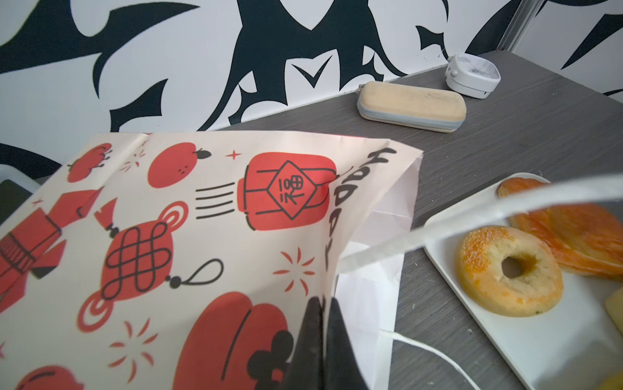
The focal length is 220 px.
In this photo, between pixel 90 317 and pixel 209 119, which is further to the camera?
pixel 209 119

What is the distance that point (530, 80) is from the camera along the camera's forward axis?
1.541ft

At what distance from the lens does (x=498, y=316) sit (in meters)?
0.216

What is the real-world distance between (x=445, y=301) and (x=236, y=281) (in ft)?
0.698

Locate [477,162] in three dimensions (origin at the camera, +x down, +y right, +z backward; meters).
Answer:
(-0.048, 0.261, -0.336)

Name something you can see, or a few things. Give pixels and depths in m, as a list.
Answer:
- paper bag (201, 219): 0.155 m

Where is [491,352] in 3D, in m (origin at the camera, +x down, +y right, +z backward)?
(0.135, 0.166, -0.203)

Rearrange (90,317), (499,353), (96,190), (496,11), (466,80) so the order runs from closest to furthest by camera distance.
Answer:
(90,317) → (96,190) → (499,353) → (466,80) → (496,11)

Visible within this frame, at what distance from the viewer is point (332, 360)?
0.217ft

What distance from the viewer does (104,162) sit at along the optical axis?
0.624 feet

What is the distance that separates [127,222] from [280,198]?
0.356ft

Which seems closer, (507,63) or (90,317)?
(90,317)

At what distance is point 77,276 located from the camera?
0.148m

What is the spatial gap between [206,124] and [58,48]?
0.185 metres

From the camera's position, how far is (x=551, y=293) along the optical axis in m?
0.198

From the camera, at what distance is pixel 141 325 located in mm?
133

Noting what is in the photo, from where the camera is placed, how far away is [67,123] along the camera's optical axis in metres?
0.335

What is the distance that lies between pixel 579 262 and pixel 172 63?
56.2 cm
